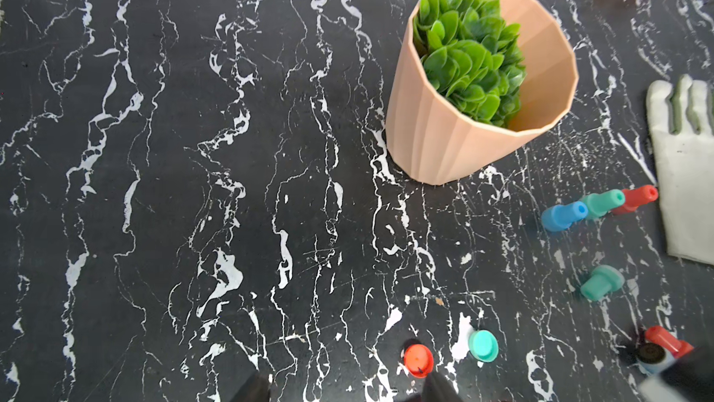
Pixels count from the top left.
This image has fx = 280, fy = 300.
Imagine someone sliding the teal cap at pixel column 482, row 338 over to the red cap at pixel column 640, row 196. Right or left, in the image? right
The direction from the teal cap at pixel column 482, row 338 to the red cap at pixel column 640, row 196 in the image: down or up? up
